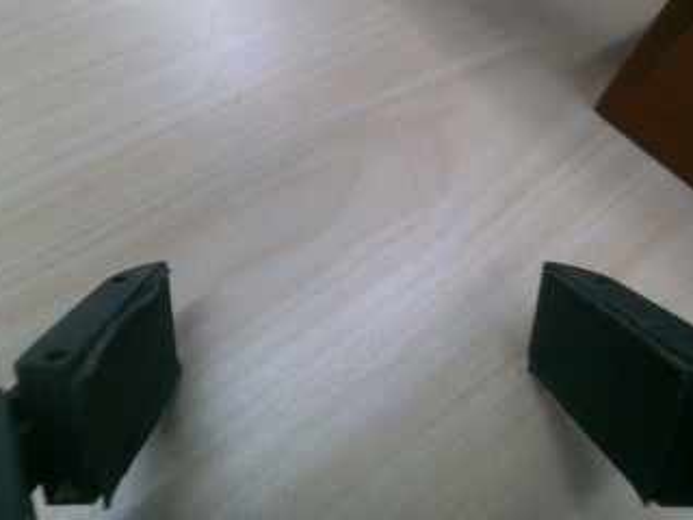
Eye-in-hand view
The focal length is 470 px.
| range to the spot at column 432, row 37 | 15.4 centimetres |
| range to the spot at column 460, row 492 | 9.4 centimetres |
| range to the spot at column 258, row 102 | 13.7 centimetres |
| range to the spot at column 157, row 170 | 12.4 centimetres |
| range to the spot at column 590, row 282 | 8.3 centimetres |
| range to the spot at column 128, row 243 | 11.3 centimetres |
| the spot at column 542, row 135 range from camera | 13.8 centimetres |
